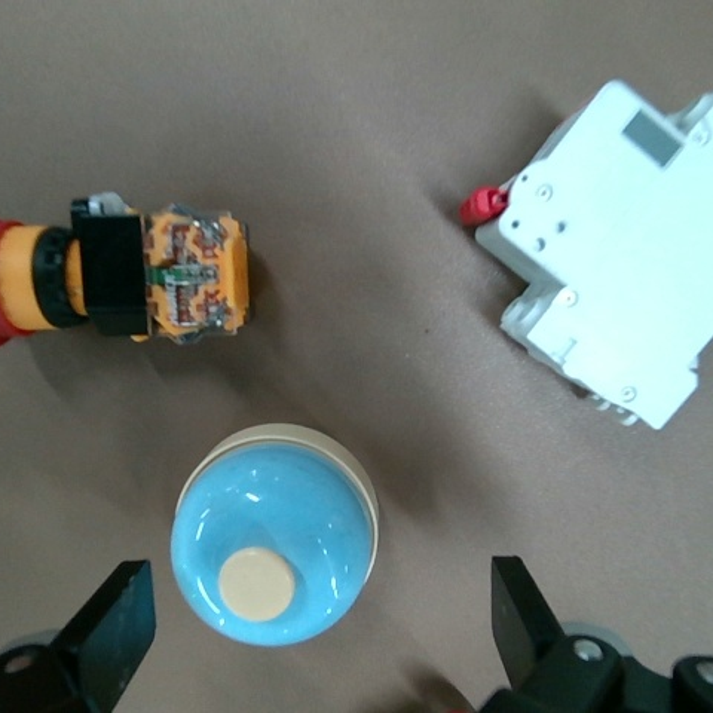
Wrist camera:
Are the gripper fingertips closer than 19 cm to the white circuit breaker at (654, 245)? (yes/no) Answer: yes
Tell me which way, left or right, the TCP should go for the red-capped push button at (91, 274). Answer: left
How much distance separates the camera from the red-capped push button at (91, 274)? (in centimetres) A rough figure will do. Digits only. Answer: 15
